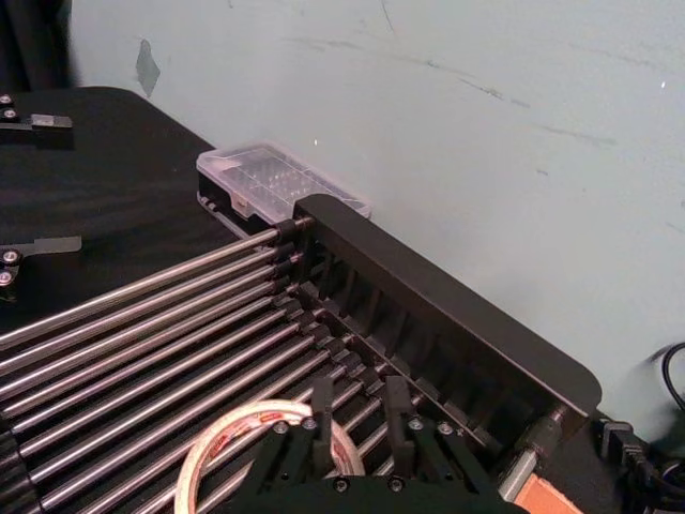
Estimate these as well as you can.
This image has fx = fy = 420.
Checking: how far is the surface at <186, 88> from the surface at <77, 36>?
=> 0.364 m
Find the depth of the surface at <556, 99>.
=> 0.255 m
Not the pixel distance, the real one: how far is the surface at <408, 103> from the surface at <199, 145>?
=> 0.317 m
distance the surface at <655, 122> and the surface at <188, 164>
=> 0.442 m
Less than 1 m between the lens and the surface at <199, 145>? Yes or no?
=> yes
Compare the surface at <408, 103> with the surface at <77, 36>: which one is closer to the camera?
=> the surface at <408, 103>
